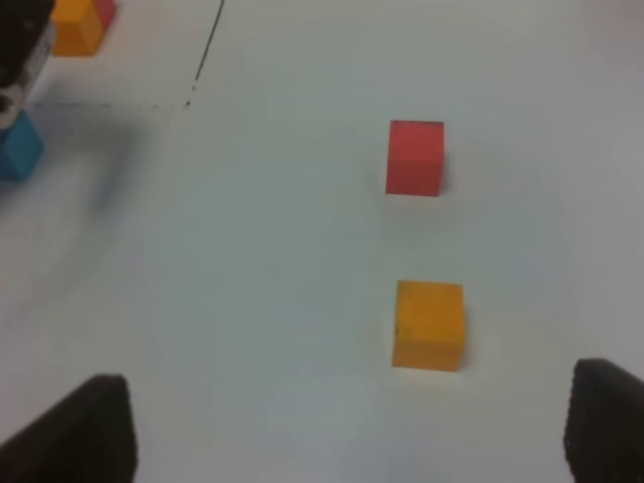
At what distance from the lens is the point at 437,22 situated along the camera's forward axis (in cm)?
61.1

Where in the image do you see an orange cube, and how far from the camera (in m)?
(430, 324), 0.357 m

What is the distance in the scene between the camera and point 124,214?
1.494ft

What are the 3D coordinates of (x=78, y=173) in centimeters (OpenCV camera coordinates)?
(-19.2, -5.4, 48.3)

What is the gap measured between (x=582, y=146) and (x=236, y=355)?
0.33 meters

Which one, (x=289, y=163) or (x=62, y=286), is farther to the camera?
(x=289, y=163)

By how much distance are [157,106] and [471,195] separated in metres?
0.28

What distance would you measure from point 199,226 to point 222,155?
0.247ft

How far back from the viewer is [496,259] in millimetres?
430

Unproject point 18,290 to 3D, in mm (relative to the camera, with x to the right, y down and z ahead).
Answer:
(-204, 32, 413)

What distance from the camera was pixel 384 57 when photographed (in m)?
0.57

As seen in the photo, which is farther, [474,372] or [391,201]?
[391,201]

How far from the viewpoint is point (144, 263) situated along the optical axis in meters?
0.43

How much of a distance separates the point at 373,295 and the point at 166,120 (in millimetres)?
244

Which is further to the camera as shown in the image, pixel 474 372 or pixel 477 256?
pixel 477 256

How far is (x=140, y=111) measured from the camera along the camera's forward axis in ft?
1.74

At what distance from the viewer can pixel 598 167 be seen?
48.6cm

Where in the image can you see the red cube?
(415,155)

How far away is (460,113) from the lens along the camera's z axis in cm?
52.7
